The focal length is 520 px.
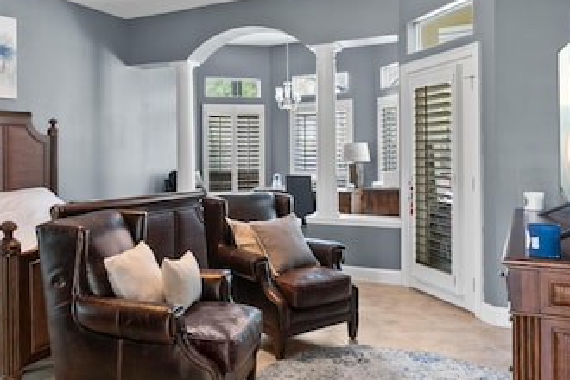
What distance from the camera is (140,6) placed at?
5899mm

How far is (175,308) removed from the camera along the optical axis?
2333 mm

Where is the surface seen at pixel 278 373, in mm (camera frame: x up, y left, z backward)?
(-1094, 52, -3242)

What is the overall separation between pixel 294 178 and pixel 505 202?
2436 mm

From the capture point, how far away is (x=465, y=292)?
450 centimetres

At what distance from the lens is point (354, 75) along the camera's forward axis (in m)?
8.80

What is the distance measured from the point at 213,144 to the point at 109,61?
9.95ft

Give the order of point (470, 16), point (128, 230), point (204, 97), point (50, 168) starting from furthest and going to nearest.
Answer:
point (204, 97) → point (50, 168) → point (470, 16) → point (128, 230)

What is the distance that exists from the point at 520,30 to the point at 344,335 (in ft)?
8.46

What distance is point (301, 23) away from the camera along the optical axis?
560cm

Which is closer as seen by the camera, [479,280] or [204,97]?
[479,280]

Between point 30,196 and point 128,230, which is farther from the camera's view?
point 30,196

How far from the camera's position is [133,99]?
6706mm

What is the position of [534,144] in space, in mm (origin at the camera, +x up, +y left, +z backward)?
(346, -1781, -3957)

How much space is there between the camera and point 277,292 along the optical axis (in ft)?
11.3

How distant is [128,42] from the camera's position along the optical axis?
6.50m

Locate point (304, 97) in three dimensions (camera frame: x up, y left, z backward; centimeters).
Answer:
(162, -32, -903)

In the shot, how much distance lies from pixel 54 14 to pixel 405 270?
4.58 meters

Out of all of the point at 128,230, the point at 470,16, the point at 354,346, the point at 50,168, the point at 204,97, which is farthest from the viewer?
the point at 204,97

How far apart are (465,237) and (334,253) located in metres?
1.23

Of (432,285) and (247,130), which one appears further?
(247,130)

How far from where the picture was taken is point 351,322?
3725mm

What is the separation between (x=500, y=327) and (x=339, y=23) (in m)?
3.19
